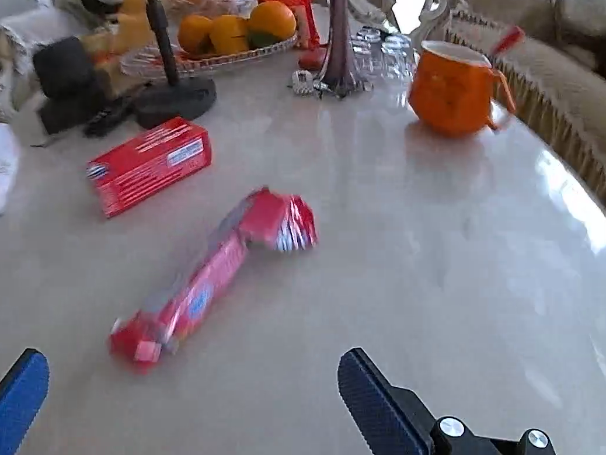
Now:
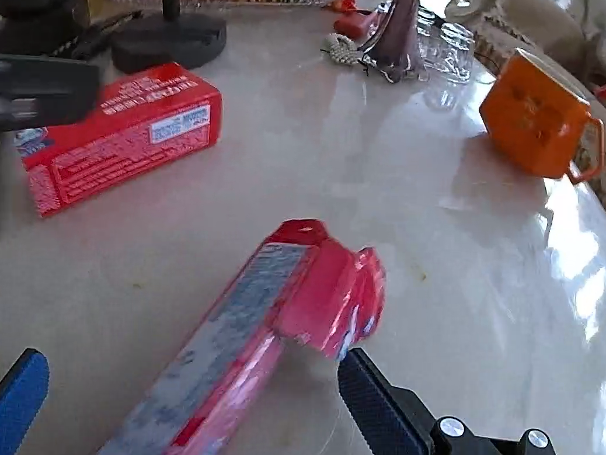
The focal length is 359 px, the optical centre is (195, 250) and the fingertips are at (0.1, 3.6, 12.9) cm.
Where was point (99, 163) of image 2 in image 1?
[141, 180]
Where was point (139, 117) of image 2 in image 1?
[160, 151]
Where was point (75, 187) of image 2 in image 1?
[128, 196]
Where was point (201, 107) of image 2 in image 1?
[196, 141]
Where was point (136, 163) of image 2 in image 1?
[163, 179]
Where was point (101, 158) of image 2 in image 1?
[141, 177]
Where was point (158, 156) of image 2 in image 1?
[175, 174]
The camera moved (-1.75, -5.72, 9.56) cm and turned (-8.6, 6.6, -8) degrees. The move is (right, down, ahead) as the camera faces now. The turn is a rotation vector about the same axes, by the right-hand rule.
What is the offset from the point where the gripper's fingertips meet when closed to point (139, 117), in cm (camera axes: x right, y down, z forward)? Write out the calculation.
In image 1: (160, 151)
Lens distortion: too large to triangulate
Depth by eye ≈ 15.6 cm
Right of the camera ≈ -2.6 cm
Down from the camera ≈ -6.1 cm
From the fingertips = (right, down, depth) - fingertips = (-2.6, -6.1, 15.6) - (0.1, 3.6, 12.9) = (-2.7, -9.7, 2.7) cm
Is that point where the fingertips would close? no
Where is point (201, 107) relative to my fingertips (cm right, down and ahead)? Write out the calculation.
In image 1: (196, 141)
Lens distortion: too large to triangulate
Depth by eye ≈ 16.8 cm
Right of the camera ≈ 0.3 cm
Down from the camera ≈ -7.1 cm
From the fingertips = (right, down, depth) - fingertips = (0.3, -7.1, 16.8) - (0.1, 3.6, 12.9) = (0.2, -10.7, 3.9) cm
Is that point where the fingertips would close? no
